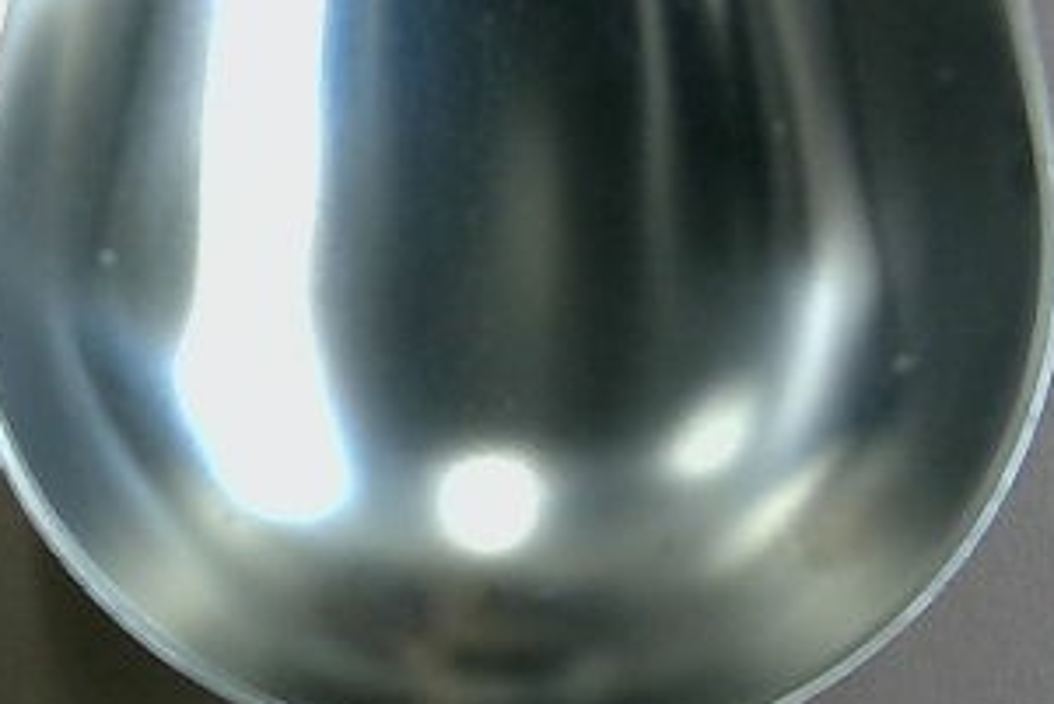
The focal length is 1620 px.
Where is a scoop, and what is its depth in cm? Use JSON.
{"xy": [505, 232], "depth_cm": 15.5}
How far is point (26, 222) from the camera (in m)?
0.140
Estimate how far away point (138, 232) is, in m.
0.147
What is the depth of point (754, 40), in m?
0.156
